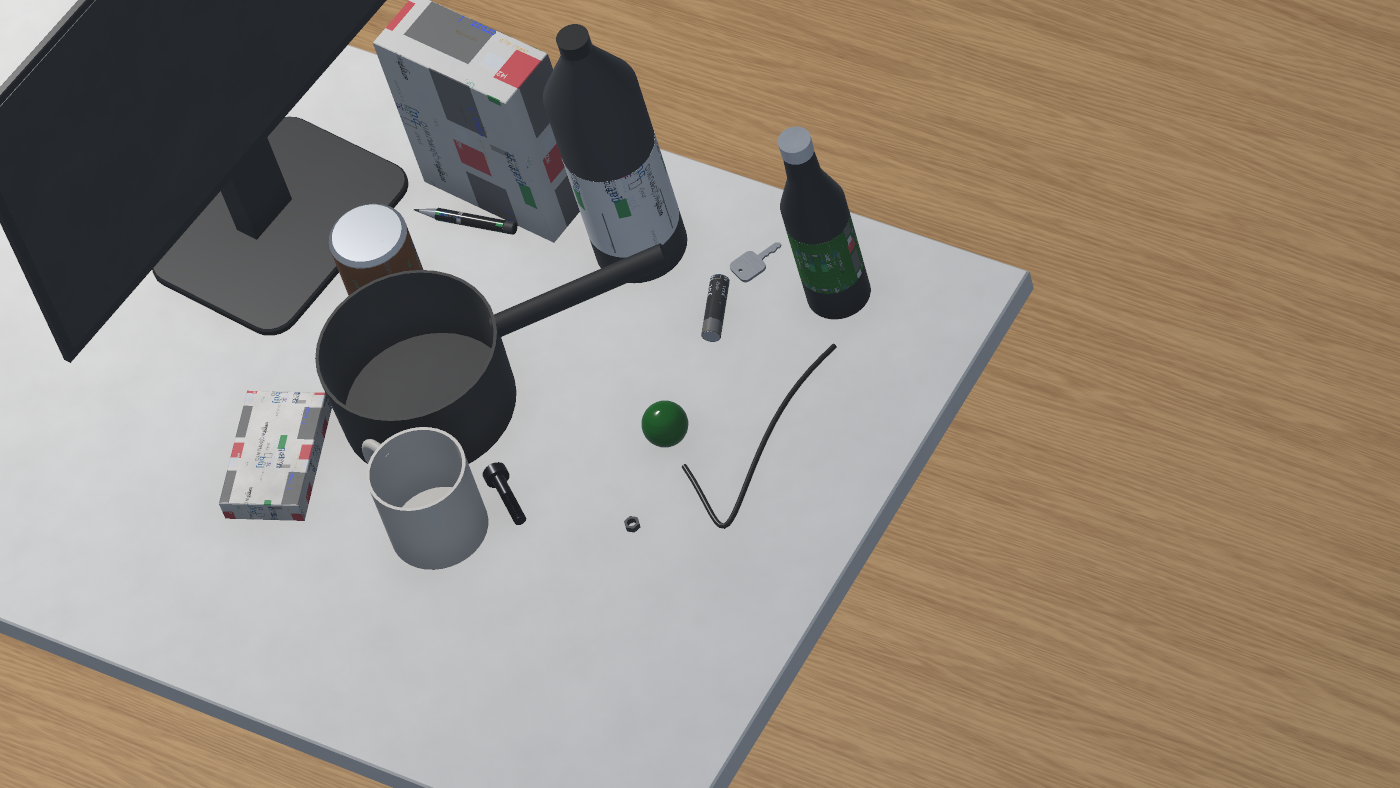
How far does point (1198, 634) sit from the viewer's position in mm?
6038

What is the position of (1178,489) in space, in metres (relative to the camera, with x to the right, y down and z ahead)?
(0.486, 0.097, 6.145)

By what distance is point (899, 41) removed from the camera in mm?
6560

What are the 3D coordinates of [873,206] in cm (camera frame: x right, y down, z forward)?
(18.5, -19.9, 643.4)

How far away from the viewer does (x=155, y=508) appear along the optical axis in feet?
18.308

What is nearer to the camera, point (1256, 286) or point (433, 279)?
point (433, 279)

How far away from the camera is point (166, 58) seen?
17.966ft

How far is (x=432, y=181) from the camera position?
573.4 centimetres

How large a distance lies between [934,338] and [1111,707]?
63.5 centimetres

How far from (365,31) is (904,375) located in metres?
1.388

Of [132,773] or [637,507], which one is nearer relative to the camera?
[637,507]

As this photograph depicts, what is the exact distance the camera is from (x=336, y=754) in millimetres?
5387

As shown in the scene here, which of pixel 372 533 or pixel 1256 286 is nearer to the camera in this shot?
pixel 372 533

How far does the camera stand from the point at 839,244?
5.476 m

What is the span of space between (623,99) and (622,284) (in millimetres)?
174

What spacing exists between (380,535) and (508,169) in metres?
0.369

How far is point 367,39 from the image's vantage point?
6.708 meters
